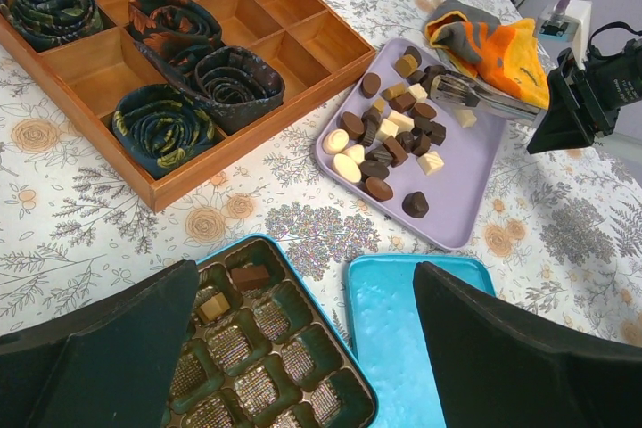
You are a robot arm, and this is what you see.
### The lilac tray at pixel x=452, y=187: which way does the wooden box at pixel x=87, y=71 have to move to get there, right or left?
right

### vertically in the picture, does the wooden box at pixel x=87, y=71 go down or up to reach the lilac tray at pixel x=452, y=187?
down

